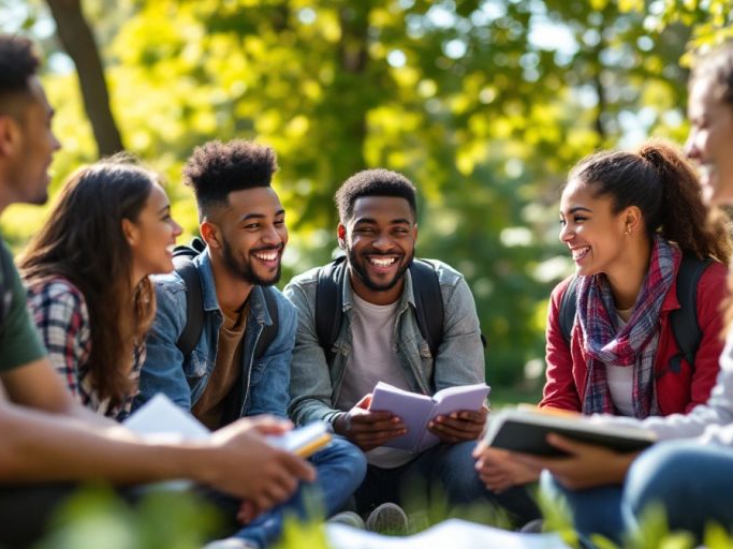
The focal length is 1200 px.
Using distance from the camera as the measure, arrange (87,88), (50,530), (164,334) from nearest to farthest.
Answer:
(50,530)
(164,334)
(87,88)

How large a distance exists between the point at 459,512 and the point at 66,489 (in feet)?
7.37

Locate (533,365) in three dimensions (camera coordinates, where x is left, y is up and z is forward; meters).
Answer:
(-3.40, -1.84, 24.38)

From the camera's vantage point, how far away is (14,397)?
353 cm

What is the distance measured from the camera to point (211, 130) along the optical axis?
15.7 meters

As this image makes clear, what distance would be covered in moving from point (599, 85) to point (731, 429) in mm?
12814

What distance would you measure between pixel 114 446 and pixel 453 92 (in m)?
11.6

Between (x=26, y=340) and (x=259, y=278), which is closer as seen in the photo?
(x=26, y=340)

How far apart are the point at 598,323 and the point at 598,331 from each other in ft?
0.16

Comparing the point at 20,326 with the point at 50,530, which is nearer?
the point at 50,530

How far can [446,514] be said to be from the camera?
496cm

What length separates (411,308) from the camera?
5831 mm

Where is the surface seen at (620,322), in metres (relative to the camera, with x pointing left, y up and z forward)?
(-1.12, -0.21, 5.27)

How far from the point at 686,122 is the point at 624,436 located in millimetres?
10130

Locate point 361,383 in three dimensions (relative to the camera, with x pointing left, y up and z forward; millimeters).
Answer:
(26, -533, 5859)

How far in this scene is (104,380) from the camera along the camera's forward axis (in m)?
4.34

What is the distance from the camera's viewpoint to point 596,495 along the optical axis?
141 inches

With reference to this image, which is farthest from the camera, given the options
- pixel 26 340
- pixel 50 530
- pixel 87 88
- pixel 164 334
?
pixel 87 88

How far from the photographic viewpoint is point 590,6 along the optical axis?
13.8 m

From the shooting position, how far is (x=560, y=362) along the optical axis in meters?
5.52

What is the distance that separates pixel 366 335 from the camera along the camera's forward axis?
588 centimetres

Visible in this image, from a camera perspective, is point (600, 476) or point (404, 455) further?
point (404, 455)

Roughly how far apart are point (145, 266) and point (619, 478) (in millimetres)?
2058
